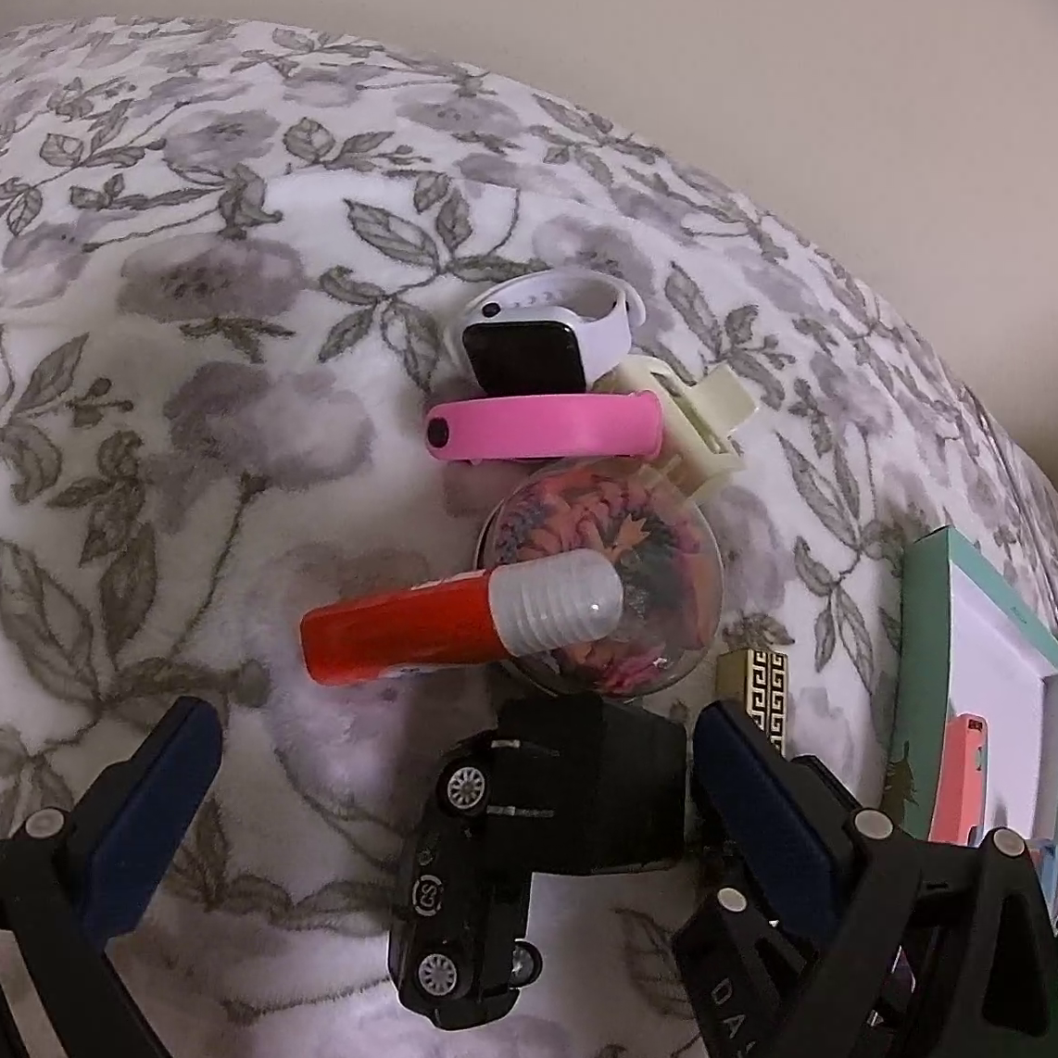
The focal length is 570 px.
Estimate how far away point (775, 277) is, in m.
0.266
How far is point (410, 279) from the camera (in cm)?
19.9
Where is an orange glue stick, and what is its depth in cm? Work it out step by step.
Position in the image: (556, 601)
Endpoints: (454, 577), (471, 664)
Size in the image = sqrt((471 - 454)^2 + (664 - 577)^2) = 89 px
True size: about 1.8 cm
Distance = focal length * true size / size in the image = 570 * 1.8 / 89 = 11.5 cm
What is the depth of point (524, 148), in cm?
25.6
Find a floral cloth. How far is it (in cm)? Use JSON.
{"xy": [82, 367], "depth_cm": 15.6}
